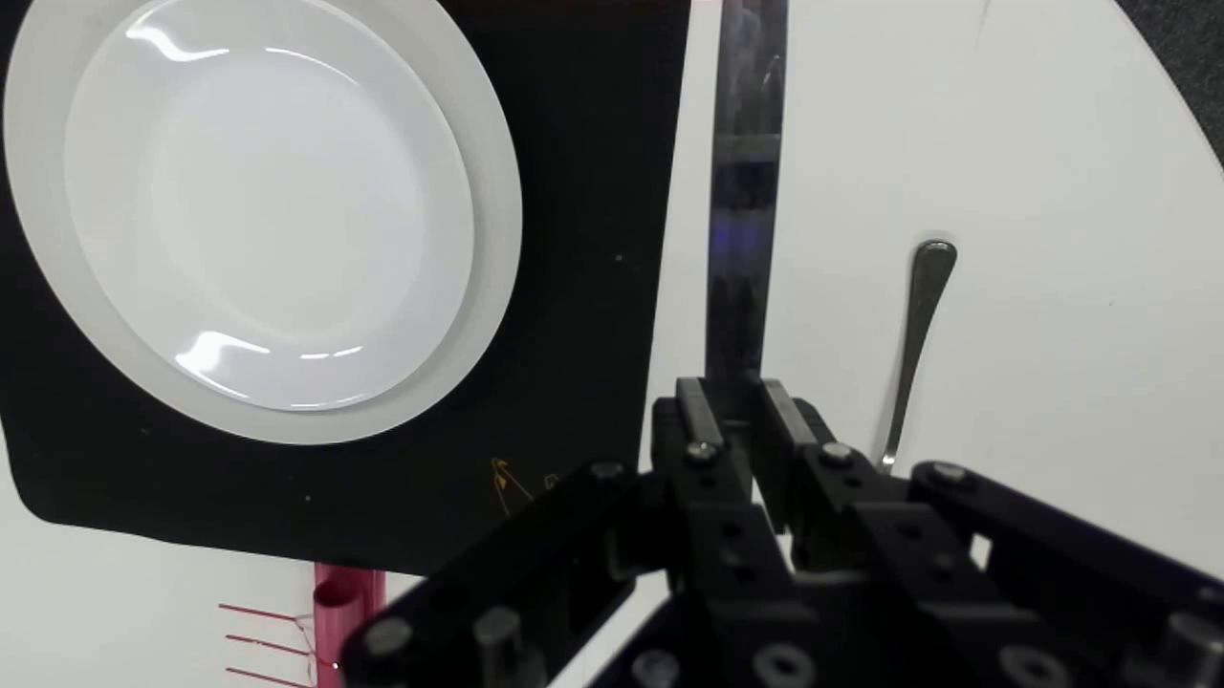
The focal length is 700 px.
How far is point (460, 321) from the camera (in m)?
0.323
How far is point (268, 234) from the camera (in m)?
0.329
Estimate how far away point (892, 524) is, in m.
0.103
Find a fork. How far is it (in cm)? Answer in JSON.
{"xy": [927, 288], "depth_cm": 33.2}
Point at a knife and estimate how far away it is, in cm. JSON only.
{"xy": [741, 210], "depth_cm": 16.1}
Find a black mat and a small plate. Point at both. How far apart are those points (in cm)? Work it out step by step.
Black mat: pixel (574, 335), depth ≈ 34.9 cm
Small plate: pixel (288, 192), depth ≈ 32.1 cm
Offset in the image plane ≈ 14.5 cm
Depth offset = 34.9 - 32.1 = 2.8 cm
Total distance = √(offset in the image plane² + depth offset²) = √(14.5² + 2.8²) = 14.8 cm
